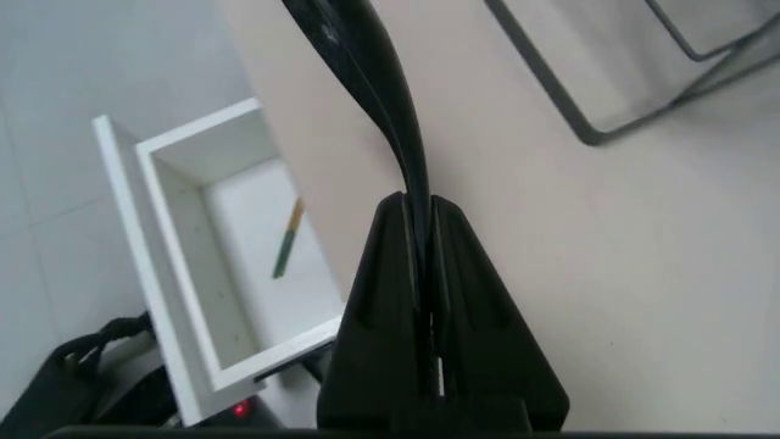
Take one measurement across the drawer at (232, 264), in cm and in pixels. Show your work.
True span ~ 33.7 cm
Endpoints: (188, 124), (266, 371)
Span in the image = sqrt((266 - 188)**2 + (371 - 124)**2) = 259 px
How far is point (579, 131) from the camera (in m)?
0.255
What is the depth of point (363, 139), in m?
0.244
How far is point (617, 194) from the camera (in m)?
0.249
